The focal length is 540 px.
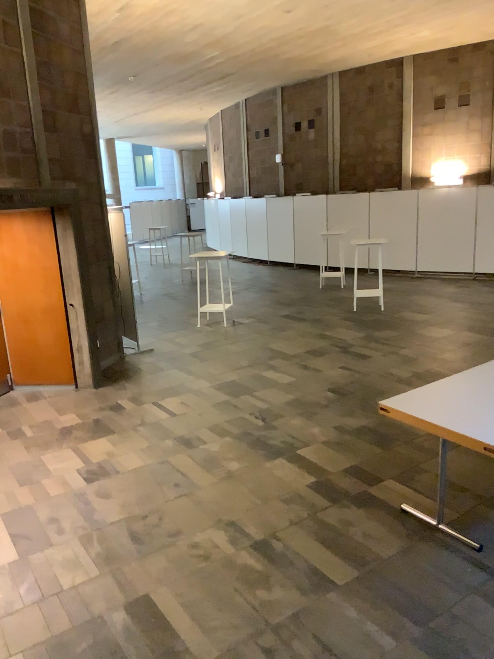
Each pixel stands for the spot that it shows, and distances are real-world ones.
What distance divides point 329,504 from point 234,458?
0.99 meters

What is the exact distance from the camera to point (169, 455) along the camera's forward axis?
4.51 m

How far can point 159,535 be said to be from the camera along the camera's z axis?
345 cm

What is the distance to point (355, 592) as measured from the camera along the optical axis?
9.48ft

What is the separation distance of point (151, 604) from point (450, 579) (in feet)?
5.27

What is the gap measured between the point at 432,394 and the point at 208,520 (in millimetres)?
1694

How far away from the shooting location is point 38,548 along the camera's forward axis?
337 centimetres

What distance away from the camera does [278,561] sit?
3162 mm

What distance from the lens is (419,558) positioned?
3.12 m

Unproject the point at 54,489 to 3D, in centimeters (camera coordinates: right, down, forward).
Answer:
(-143, 124, 406)

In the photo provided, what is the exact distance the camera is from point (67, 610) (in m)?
2.87

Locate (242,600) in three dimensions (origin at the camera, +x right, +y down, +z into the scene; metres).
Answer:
(-0.02, 1.47, 2.89)

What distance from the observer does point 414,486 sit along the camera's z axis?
3.83m

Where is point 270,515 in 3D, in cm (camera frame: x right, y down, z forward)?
(16, 128, 361)

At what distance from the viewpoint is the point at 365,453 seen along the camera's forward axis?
4344 millimetres
